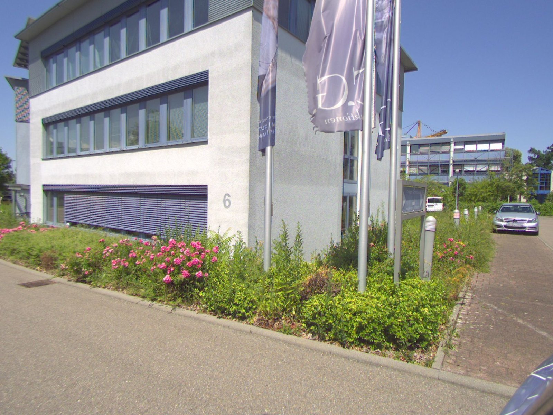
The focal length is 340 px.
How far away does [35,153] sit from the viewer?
57.5 ft

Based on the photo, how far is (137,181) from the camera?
39.4 ft

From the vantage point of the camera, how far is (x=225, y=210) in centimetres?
953

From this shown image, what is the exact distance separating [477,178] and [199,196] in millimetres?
48563

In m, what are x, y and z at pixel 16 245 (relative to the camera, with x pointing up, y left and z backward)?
(-0.92, 6.52, -8.43)

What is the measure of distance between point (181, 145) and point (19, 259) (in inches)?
203

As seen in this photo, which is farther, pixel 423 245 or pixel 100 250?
pixel 100 250

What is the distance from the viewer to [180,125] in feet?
36.2

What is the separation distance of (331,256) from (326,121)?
316cm

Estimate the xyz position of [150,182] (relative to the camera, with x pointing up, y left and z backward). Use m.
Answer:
(0.84, 4.28, -11.56)

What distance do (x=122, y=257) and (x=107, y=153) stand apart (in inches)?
323

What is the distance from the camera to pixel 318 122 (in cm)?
456

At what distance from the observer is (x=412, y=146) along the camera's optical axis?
2256 inches

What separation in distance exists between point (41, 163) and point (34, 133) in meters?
1.72

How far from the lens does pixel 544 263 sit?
317 inches

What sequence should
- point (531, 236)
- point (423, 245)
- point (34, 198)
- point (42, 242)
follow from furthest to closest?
point (34, 198) → point (531, 236) → point (42, 242) → point (423, 245)

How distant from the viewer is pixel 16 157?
2394 cm

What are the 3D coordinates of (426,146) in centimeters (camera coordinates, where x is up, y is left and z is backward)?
(876, -2246, -5196)

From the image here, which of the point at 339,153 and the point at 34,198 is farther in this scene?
the point at 34,198

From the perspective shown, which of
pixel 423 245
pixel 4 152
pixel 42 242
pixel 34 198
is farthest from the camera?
pixel 4 152

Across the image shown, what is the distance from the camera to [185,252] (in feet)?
16.3

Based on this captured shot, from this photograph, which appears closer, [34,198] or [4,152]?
[34,198]

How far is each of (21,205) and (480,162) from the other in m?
52.9
